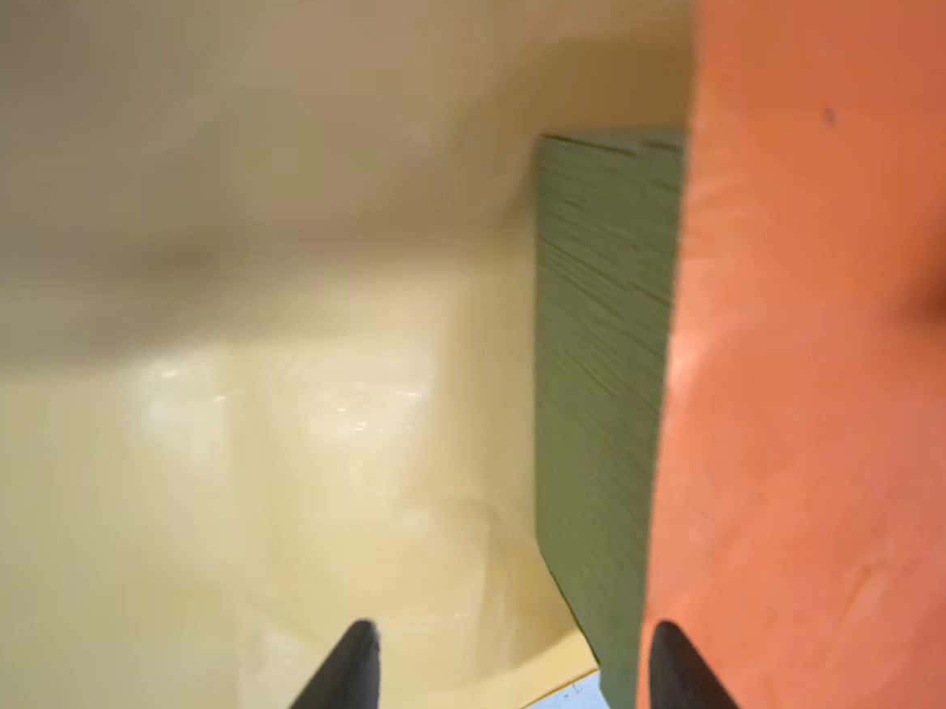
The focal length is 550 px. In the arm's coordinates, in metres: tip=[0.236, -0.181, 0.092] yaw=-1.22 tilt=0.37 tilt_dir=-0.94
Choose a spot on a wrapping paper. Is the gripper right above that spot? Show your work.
Wrapping paper: at (149, 113)
Where the gripper would land: (430, 435)
Gap right in the image: about -0.053 m
Gap up in the image: about 0.082 m
Image right, in the arm's axes = (cos(yaw), sin(yaw)) = (cos(-1.22), sin(-1.22)) = (0.344, -0.939)
Image up, in the arm's axes = (-sin(yaw), cos(yaw)) = (0.939, 0.344)
Move = gap right * image right + gap up * image up = -0.053 * (0.344, -0.939) + 0.082 * (0.939, 0.344) = (0.059, 0.078) m
Target = tip + move = (0.236, -0.181) + (0.059, 0.078) = (0.295, -0.103) m
Distance to move = sqrt(0.059^2 + 0.078^2) = 0.098 m
Lined up (within 0.02 m)? 0.098 >= 0.02, so no
